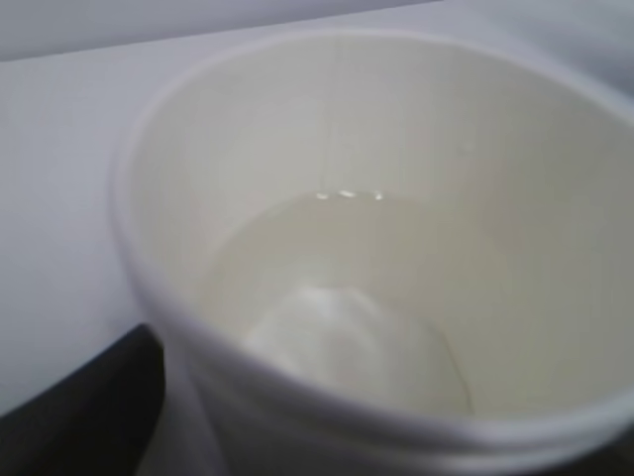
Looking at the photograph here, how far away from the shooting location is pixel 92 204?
0.172 metres

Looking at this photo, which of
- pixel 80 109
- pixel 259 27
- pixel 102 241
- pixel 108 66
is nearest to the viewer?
pixel 102 241

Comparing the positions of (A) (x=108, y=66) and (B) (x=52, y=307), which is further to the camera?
(A) (x=108, y=66)

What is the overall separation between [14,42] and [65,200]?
0.124m

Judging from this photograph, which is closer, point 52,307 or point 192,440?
point 192,440

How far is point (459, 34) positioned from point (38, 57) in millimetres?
245

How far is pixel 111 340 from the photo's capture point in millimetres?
133

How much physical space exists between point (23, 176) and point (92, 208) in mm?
33

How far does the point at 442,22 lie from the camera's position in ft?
1.073

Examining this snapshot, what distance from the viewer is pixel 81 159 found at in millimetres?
189

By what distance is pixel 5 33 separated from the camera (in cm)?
23.8

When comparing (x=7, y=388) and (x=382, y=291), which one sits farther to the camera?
(x=382, y=291)

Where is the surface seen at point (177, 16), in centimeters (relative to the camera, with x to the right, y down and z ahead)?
(-7.8, -11.5, 27.5)

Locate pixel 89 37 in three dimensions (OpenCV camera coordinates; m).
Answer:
(-0.119, -0.097, 0.258)

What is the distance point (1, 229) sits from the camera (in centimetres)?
15.9

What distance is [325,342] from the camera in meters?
0.139

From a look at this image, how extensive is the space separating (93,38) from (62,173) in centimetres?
11.3

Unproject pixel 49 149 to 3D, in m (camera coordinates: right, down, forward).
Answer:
(-0.105, -0.028, 0.192)

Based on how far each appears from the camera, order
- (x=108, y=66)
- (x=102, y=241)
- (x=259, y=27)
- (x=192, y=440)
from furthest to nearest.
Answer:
(x=259, y=27) > (x=108, y=66) > (x=102, y=241) > (x=192, y=440)

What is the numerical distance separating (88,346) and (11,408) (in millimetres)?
22

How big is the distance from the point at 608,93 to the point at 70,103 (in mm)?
273

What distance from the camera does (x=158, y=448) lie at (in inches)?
4.46

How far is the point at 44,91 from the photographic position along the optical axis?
223 millimetres
